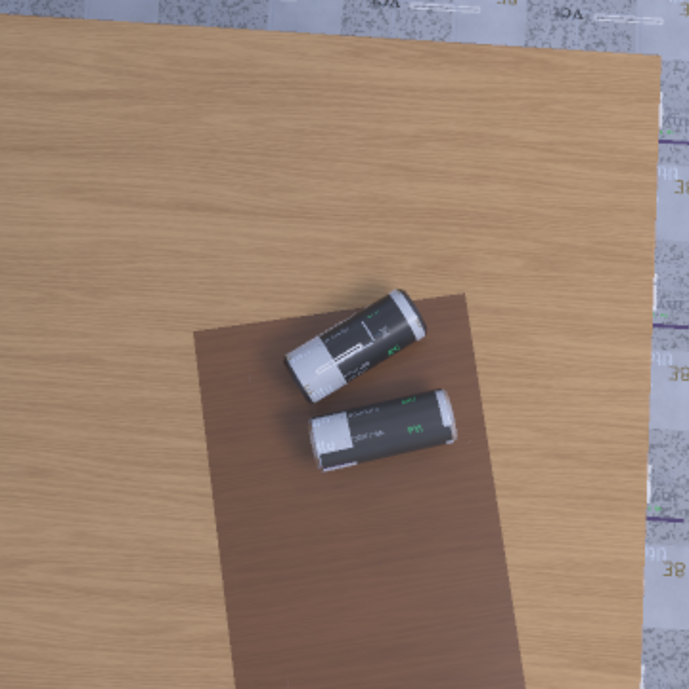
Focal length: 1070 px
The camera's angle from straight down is 8°.
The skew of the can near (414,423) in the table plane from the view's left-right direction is 12°.
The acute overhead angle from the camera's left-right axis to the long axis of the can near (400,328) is 31°.
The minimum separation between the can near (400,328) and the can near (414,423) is 1.2 cm.
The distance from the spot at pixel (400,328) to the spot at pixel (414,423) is 9.1 cm.
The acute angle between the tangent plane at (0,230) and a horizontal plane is 0°.
